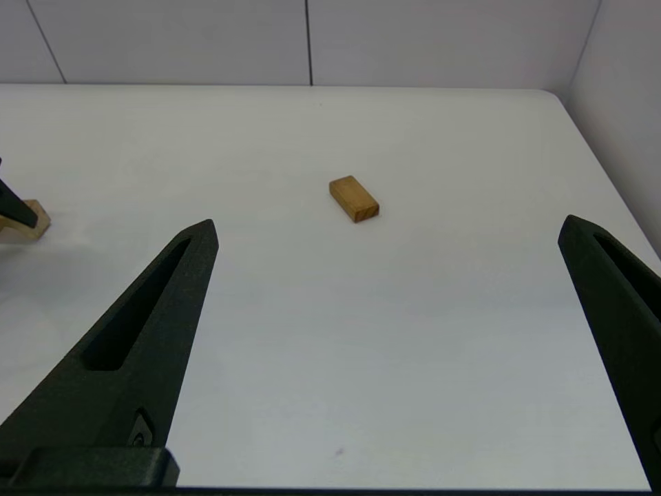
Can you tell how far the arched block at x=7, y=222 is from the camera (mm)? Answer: Roughly 406 millimetres.
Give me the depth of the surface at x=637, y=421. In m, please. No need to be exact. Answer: It's 0.08 metres away.
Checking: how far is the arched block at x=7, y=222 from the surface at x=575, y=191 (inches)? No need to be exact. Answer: Around 22 inches, point to point.
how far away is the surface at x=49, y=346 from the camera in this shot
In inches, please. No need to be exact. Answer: Approximately 14 inches.
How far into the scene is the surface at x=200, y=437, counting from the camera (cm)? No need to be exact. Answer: Roughly 30 centimetres from the viewpoint.
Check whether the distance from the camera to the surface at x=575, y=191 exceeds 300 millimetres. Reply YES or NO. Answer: YES
